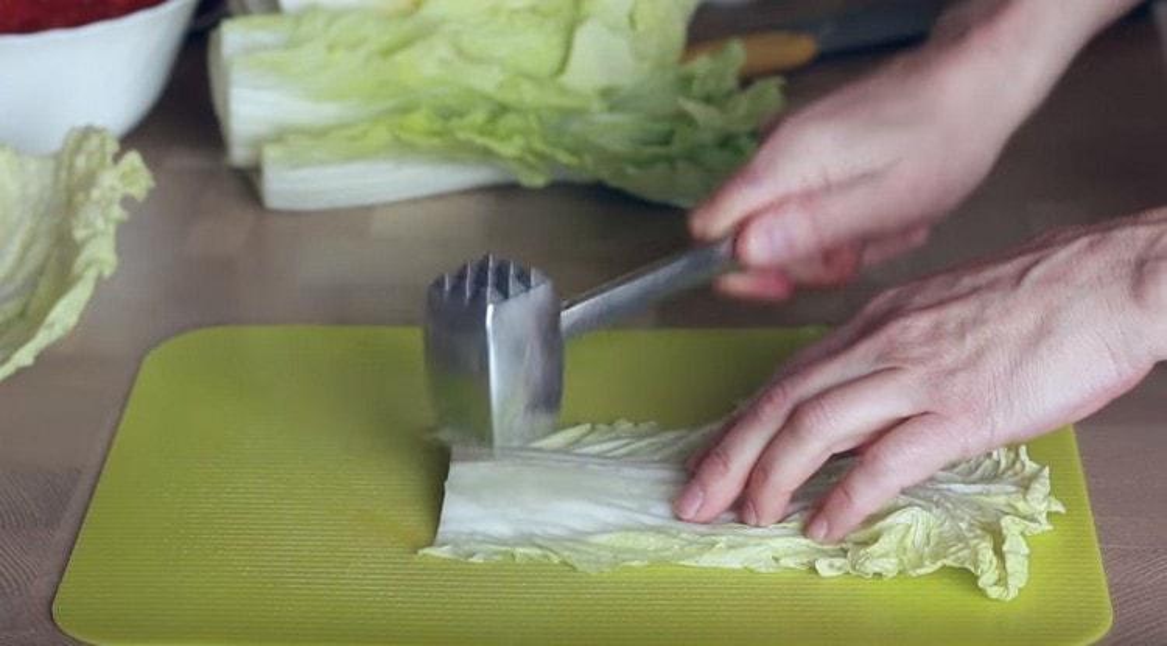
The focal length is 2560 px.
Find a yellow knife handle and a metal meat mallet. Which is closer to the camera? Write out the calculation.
Yellow knife handle: at (766, 52), depth ≈ 123.4 cm
Metal meat mallet: at (528, 340), depth ≈ 95.4 cm
Depths: 95.4 < 123.4
Closer to the camera: metal meat mallet
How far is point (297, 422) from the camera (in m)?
1.012
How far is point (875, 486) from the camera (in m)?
0.910
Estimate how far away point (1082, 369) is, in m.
0.911
